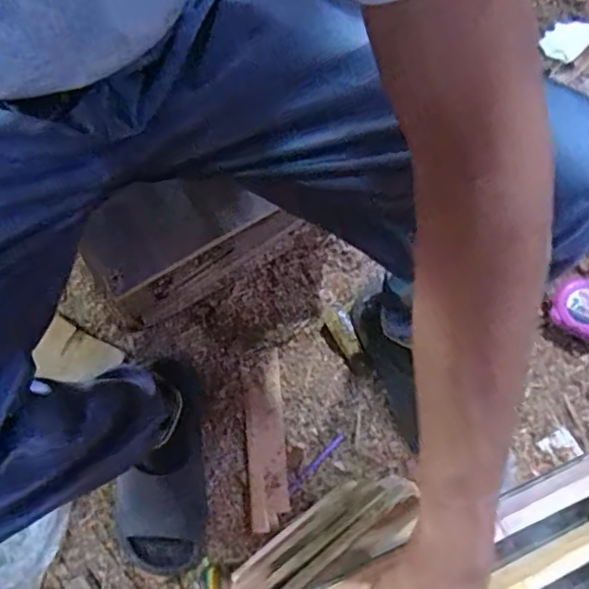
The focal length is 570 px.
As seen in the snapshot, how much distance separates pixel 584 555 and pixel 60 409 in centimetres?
41.3

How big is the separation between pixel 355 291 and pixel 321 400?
0.159 m

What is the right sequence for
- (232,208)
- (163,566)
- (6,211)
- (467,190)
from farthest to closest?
(163,566)
(232,208)
(6,211)
(467,190)

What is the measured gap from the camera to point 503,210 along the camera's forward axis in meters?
0.255

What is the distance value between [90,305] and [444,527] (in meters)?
0.552

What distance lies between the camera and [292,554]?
60.9 cm

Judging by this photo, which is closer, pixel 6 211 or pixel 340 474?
pixel 6 211

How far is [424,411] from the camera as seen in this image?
0.321 m

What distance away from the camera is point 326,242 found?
30.34 inches

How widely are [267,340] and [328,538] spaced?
0.868 feet

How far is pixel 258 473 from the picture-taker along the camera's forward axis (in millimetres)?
717

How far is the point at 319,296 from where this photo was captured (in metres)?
0.771

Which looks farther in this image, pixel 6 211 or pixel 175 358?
pixel 175 358

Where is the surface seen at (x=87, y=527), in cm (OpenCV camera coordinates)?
(-25.2, 28.3, 68.8)

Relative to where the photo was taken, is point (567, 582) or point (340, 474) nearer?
point (567, 582)

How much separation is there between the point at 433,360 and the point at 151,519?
48.6 centimetres

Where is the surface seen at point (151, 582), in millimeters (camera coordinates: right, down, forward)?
(-171, 344, 677)

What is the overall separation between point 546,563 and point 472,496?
0.138m

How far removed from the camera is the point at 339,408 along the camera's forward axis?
740 millimetres

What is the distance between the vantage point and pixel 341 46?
391 millimetres

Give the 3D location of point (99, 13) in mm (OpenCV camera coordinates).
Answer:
(-100, -144, 290)

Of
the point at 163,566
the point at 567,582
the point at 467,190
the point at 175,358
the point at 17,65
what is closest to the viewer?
the point at 467,190

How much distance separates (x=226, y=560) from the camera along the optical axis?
2.306 ft
